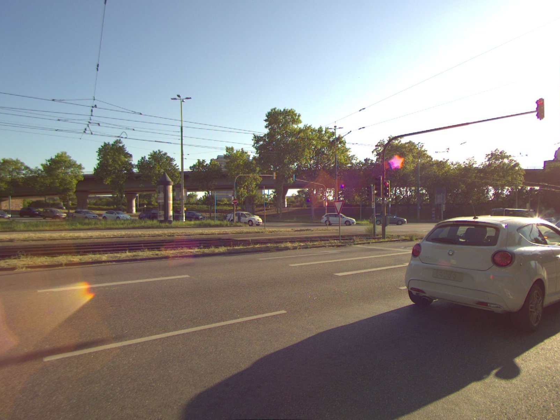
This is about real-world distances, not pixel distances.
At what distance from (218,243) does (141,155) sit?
69.8 metres

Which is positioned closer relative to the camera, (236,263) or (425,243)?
(425,243)

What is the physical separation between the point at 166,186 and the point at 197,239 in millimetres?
19428

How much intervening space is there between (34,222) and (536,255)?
33315 mm

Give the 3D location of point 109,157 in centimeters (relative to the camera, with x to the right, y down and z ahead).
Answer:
(-3443, -1021, 6842)

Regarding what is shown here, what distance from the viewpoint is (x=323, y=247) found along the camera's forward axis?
14092mm

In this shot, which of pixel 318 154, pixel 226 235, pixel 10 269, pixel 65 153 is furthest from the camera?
pixel 65 153

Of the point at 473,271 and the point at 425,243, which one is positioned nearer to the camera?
the point at 473,271

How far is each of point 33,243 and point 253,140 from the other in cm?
4355

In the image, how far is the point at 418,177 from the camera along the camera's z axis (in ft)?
242

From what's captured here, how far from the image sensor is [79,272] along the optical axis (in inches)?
317

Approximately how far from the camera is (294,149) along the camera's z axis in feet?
171

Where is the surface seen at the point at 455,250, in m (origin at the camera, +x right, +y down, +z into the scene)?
(2.44, 0.54, 4.85)

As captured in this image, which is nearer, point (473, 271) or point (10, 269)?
point (473, 271)

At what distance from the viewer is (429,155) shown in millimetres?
76035

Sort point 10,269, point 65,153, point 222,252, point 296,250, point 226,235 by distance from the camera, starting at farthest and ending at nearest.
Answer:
point 65,153 → point 226,235 → point 296,250 → point 222,252 → point 10,269

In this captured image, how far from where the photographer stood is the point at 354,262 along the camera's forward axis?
969 centimetres

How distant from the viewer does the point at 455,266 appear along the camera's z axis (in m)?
4.79

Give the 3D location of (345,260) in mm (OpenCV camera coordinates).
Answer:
(1935, 1437, 10291)

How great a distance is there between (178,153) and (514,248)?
3887cm

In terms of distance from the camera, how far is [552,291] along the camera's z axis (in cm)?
518

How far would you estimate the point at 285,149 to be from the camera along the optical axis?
2020 inches

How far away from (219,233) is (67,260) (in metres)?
12.6
